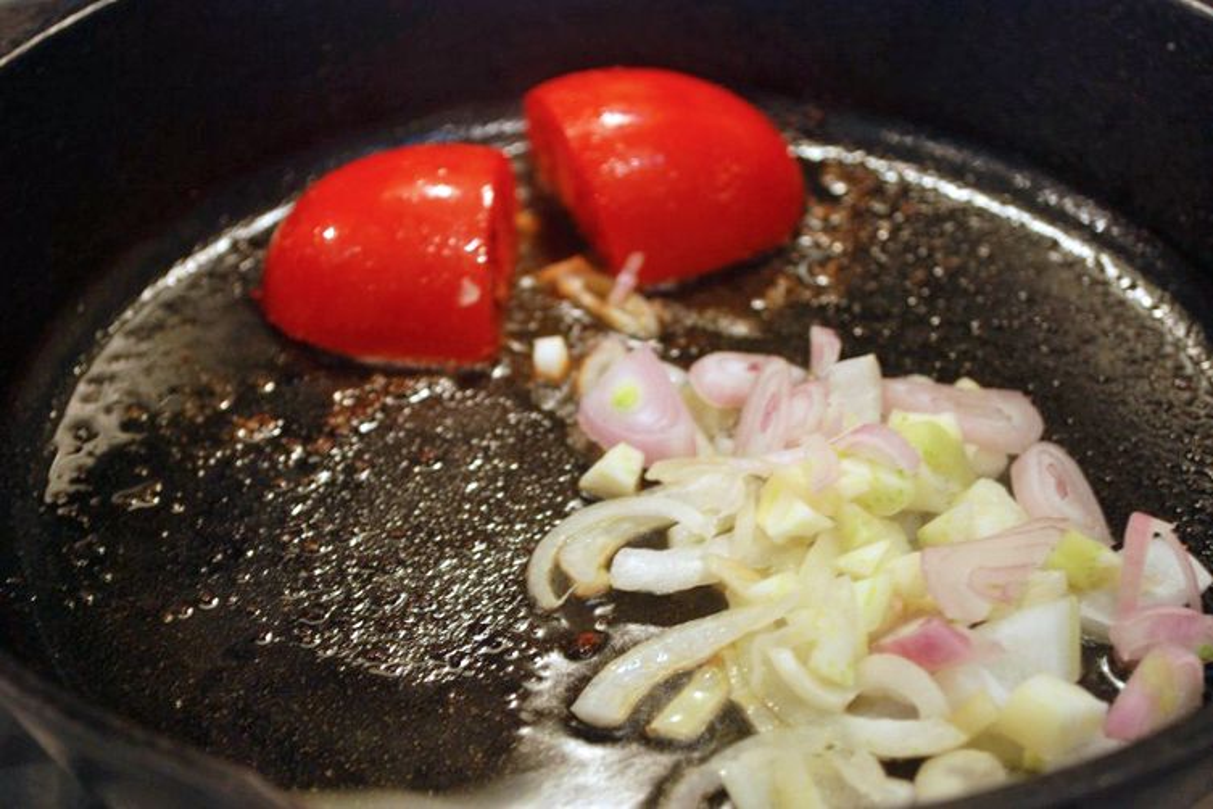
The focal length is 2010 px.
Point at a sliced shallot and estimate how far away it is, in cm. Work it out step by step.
Pixel: (972, 411)
Opposite edges: (885, 385), (1043, 432)
Size in pixels = sqrt((1043 - 885)^2 + (432 - 385)^2) = 165 px
True size: about 3.0 cm
Depth = focal length * true size / size in pixels = 2010 * 3.0 / 165 = 36.5 cm
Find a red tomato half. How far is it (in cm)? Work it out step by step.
Pixel: (664, 168)
Opposite edges: (525, 110), (793, 223)
Size in pixels = sqrt((793 - 525)^2 + (223 - 110)^2) = 291 px
True size: about 5.8 cm
Depth = focal length * true size / size in pixels = 2010 * 5.8 / 291 = 40.1 cm
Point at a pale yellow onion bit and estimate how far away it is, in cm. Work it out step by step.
Pixel: (664, 661)
Opposite edges: (574, 713), (785, 603)
Size in pixels = sqrt((785 - 574)^2 + (713 - 603)^2) = 238 px
True size: about 3.8 cm
Depth = focal length * true size / size in pixels = 2010 * 3.8 / 238 = 32.1 cm
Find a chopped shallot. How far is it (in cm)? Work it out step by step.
Pixel: (638, 408)
Opposite edges: (595, 382), (695, 447)
Size in pixels = sqrt((695 - 595)^2 + (447 - 382)^2) = 119 px
True size: about 2.1 cm
Depth = focal length * true size / size in pixels = 2010 * 2.1 / 119 = 35.5 cm
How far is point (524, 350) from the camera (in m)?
0.388
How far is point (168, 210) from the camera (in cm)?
42.2
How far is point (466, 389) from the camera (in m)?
0.381
